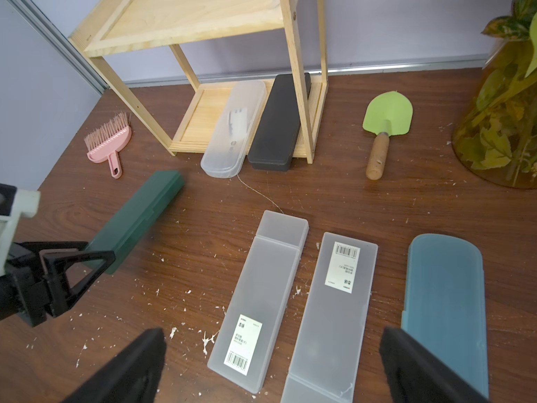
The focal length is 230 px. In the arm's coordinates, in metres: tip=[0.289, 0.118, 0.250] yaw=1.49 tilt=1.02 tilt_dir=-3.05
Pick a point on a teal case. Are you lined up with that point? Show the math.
Teal case: at (444, 317)
Going straight down, the gripper lands at: (314, 354)
Error right in the image ~ 0.146 m
Error up in the image ~ 0.033 m
Image right, in the arm's axes = (cos(yaw), sin(yaw)) = (cos(1.49), sin(1.49)) = (0.081, 0.997)
Image up, in the arm's axes = (-sin(yaw), cos(yaw)) = (-0.997, 0.081)
Move = error right * image right + error up * image up = 0.146 * (0.081, 0.997) + 0.033 * (-0.997, 0.081) = (-0.021, 0.148) m
Target = tip + move = (0.289, 0.118) + (-0.021, 0.148) = (0.268, 0.266) m
Distance to move = sqrt((-0.021)**2 + 0.148**2) = 0.149 m
Lined up (within 0.02 m)? 0.149 >= 0.02, so no
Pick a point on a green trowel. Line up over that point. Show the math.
Green trowel: at (388, 116)
Going straight down, the gripper lands at: (314, 354)
Error right in the image ~ 0.161 m
Error up in the image ~ 0.331 m
Image right, in the arm's axes = (cos(yaw), sin(yaw)) = (cos(1.49), sin(1.49)) = (0.081, 0.997)
Image up, in the arm's axes = (-sin(yaw), cos(yaw)) = (-0.997, 0.081)
Move = error right * image right + error up * image up = 0.161 * (0.081, 0.997) + 0.331 * (-0.997, 0.081) = (-0.317, 0.187) m
Target = tip + move = (0.289, 0.118) + (-0.317, 0.187) = (-0.028, 0.305) m
Distance to move = sqrt((-0.317)**2 + 0.187**2) = 0.368 m
Lined up already (within 0.02 m)? 0.368 >= 0.02, so no
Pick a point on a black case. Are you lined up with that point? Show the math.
Black case: at (272, 146)
Going straight down, the gripper lands at: (314, 354)
Error right in the image ~ -0.036 m
Error up in the image ~ 0.283 m
Image right, in the arm's axes = (cos(yaw), sin(yaw)) = (cos(1.49), sin(1.49)) = (0.081, 0.997)
Image up, in the arm's axes = (-sin(yaw), cos(yaw)) = (-0.997, 0.081)
Move = error right * image right + error up * image up = -0.036 * (0.081, 0.997) + 0.283 * (-0.997, 0.081) = (-0.285, -0.013) m
Target = tip + move = (0.289, 0.118) + (-0.285, -0.013) = (0.004, 0.105) m
Distance to move = sqrt((-0.285)**2 + (-0.013)**2) = 0.285 m
Lined up (within 0.02 m)? 0.285 >= 0.02, so no
